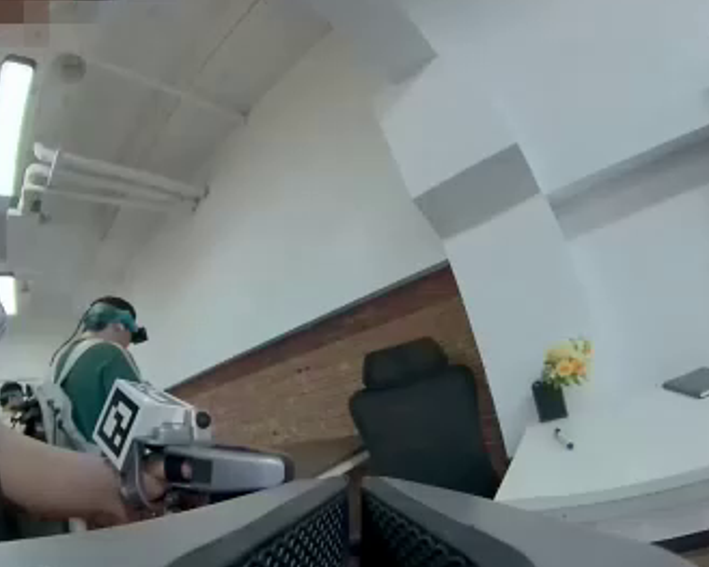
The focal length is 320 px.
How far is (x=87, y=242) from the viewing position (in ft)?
9.175

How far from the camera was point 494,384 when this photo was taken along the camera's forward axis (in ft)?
3.510

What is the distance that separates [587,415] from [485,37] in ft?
4.964

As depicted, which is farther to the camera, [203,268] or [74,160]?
[203,268]

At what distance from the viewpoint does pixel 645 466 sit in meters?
0.383

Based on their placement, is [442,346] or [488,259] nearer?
[488,259]

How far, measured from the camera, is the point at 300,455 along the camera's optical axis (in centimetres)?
149.5

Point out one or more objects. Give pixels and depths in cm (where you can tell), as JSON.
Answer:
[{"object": "notebook", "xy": [705, 384]}, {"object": "pen", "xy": [561, 438], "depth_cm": 67.9}]

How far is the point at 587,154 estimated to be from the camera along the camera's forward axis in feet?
3.155

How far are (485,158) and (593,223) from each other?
1.651 ft

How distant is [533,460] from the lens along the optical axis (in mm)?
614

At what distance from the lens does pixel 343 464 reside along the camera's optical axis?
49.54 inches

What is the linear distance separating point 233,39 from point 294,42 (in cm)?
37.4

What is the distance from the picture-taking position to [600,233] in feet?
3.432

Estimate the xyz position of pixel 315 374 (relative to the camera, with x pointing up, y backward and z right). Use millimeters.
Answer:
(-525, -1827, -227)

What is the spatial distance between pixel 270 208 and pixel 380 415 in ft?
4.517

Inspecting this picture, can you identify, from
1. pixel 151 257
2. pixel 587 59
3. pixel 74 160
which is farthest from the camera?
pixel 151 257

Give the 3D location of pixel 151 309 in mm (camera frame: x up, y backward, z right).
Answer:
(-227, -2932, -2023)
